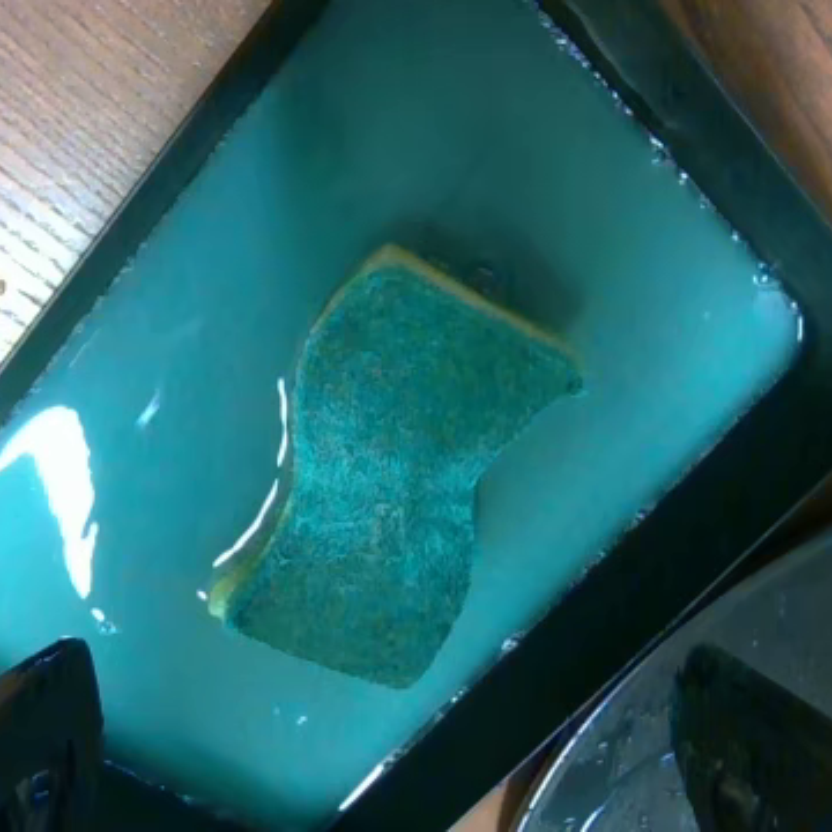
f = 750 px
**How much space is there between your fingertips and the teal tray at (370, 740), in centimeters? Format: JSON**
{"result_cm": 18.8}

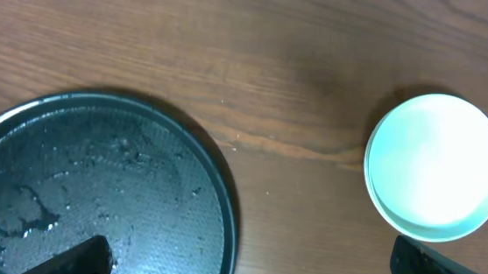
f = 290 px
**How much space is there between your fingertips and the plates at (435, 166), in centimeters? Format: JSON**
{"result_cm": 38.6}

